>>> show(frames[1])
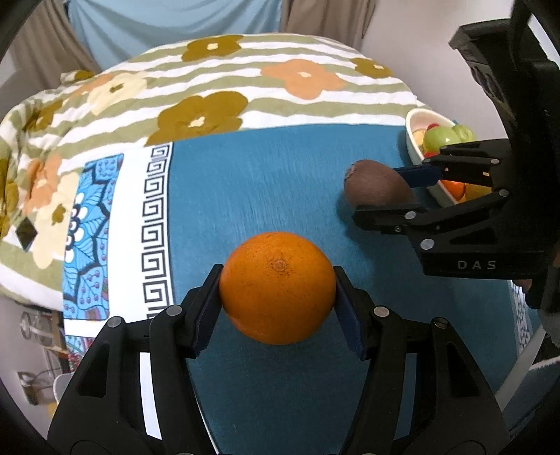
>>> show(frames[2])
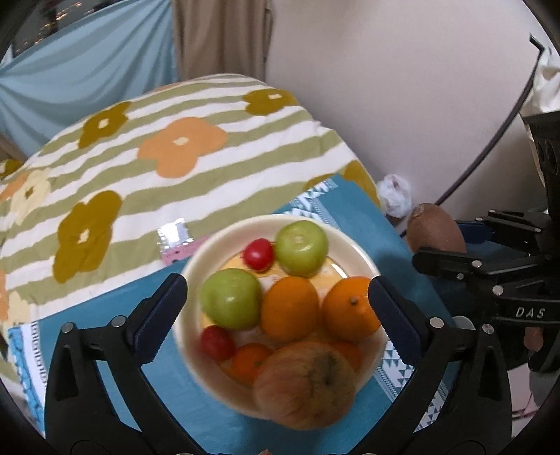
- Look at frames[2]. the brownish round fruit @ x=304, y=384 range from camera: 9.2 cm
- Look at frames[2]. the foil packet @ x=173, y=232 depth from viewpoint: 43.5 cm
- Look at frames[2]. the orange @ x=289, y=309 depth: 15.0 cm
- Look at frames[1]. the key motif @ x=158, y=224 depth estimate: 16.3 cm
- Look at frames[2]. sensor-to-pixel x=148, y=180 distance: 50.5 cm
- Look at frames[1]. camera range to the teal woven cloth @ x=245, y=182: 19.2 cm
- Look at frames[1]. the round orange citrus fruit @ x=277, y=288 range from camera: 8.2 cm
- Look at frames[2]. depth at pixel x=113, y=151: 55.1 cm
